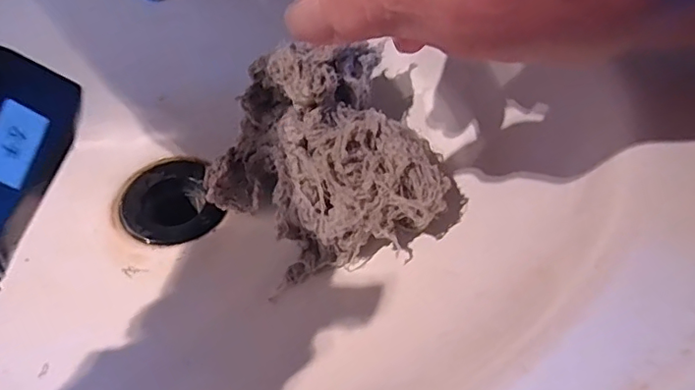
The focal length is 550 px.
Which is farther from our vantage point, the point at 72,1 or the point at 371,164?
the point at 72,1

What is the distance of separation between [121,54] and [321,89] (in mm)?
141

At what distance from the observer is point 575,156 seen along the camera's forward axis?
0.214m

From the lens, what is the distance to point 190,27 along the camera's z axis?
0.312 meters

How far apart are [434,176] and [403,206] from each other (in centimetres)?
1.9

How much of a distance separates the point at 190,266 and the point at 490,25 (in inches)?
7.63

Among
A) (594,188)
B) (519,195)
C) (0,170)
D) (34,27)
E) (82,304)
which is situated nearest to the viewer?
(0,170)

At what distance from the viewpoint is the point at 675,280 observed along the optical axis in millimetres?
147

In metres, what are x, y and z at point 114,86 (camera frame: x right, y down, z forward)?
(-0.139, -0.065, 0.318)

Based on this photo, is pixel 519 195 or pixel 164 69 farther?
pixel 164 69

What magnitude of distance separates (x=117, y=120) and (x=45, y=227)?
7.7 cm

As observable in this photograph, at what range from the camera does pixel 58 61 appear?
0.989 feet

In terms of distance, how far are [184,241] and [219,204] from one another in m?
0.028

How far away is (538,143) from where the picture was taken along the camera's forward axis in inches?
9.31

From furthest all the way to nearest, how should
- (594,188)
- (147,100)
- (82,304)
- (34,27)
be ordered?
(147,100)
(34,27)
(82,304)
(594,188)

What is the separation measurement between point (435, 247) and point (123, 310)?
14.9 cm

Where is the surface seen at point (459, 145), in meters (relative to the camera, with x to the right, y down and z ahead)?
(0.054, -0.024, 0.272)

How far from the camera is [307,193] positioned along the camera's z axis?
24.7 cm

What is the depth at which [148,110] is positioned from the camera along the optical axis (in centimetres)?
32.7

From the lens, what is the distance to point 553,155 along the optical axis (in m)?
0.225

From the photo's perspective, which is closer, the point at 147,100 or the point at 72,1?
the point at 72,1

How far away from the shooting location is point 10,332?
0.231 metres

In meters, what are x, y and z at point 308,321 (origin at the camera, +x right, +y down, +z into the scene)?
(-0.017, 0.054, 0.234)
